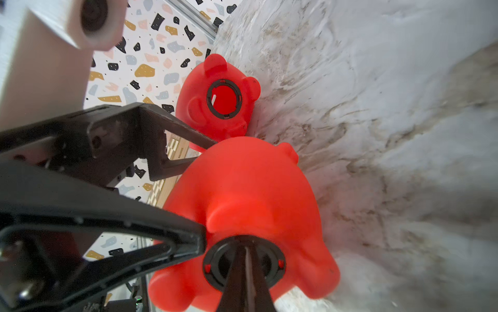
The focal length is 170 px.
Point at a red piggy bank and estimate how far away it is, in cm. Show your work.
Location: (218, 94)
Edge pixels: (185, 79), (250, 116)
Size in pixels = √((250 − 185)² + (116 − 79)²) = 75 px
True size ≈ 9.0 cm
Distance from the camera = focal length × true size / size in pixels = 170 × 9.0 / 75 = 20.4 cm
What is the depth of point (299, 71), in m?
0.210
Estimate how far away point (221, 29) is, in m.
0.583
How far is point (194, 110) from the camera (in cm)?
19.5
